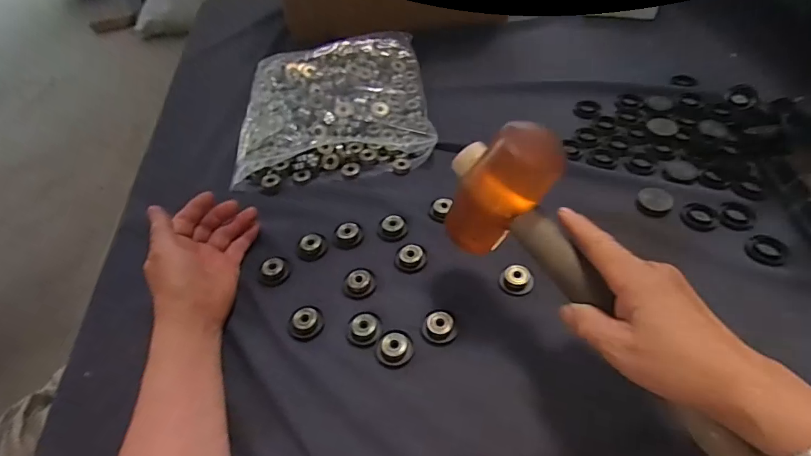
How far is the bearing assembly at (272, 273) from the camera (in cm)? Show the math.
Edges: (259, 271), (288, 271)
True size ≈ 3.0 cm
Size in pixels = 288 − 259 = 29 px
Focal length ≈ 450 px
Depth = focal length × true size ÷ size in pixels = 450 × 3.0 ÷ 29 = 46.6 cm
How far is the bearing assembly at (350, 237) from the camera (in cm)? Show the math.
Edges: (334, 235), (363, 235)
True size ≈ 3.0 cm
Size in pixels = 363 − 334 = 29 px
Depth = focal length × true size ÷ size in pixels = 450 × 3.0 ÷ 29 = 46.6 cm
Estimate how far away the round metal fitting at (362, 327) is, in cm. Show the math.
Edges: (363, 312), (363, 347)
True size ≈ 3.2 cm
Size in pixels = 347 − 312 = 35 px
Depth = focal length × true size ÷ size in pixels = 450 × 3.2 ÷ 35 = 41.1 cm
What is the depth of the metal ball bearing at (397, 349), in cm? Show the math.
Edges: (376, 349), (413, 349)
True size ≈ 3.2 cm
Size in pixels = 413 − 376 = 37 px
Depth = focal length × true size ÷ size in pixels = 450 × 3.2 ÷ 37 = 38.9 cm
